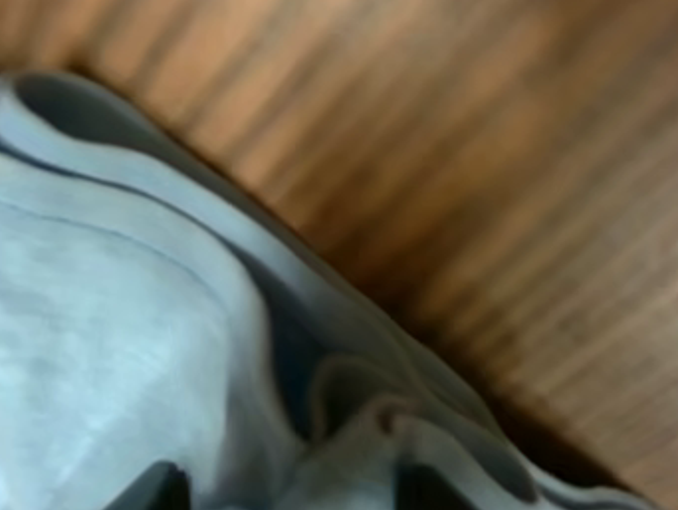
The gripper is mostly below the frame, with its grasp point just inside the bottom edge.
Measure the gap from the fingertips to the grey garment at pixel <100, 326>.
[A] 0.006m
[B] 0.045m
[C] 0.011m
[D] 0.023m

B

